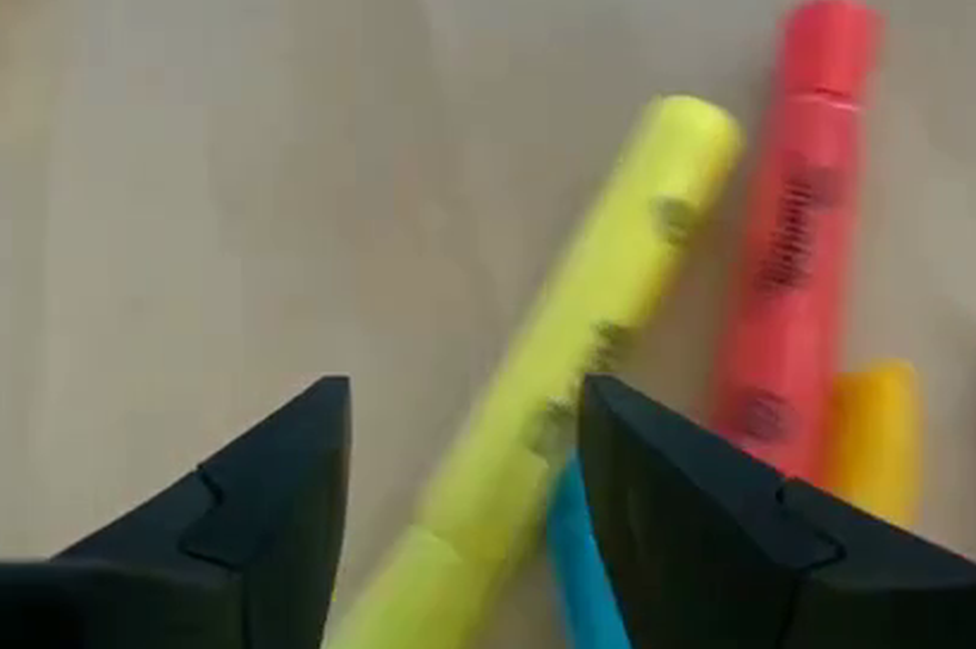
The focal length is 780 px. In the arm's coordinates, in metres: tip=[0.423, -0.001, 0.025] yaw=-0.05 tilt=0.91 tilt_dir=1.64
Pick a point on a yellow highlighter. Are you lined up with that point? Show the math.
Yellow highlighter: pixel (588, 354)
Spot straight below the gripper: (480, 449)
Gap right in the image ~ 0.019 m
Gap up in the image ~ 0.015 m
Image right, in the arm's axes = (cos(yaw), sin(yaw)) = (cos(-0.05), sin(-0.05)) = (0.999, -0.050)
Image up, in the arm's axes = (-sin(yaw), cos(yaw)) = (0.050, 0.999)
Move = gap right * image right + gap up * image up = 0.019 * (0.999, -0.050) + 0.015 * (0.050, 0.999) = (0.020, 0.014) m
New position = tip + move = (0.423, -0.001) + (0.020, 0.014) = (0.443, 0.013) m
Length of the move = sqrt(0.020**2 + 0.014**2) = 0.024 m
Lined up (within 0.02 m)? 0.024 >= 0.02, so no
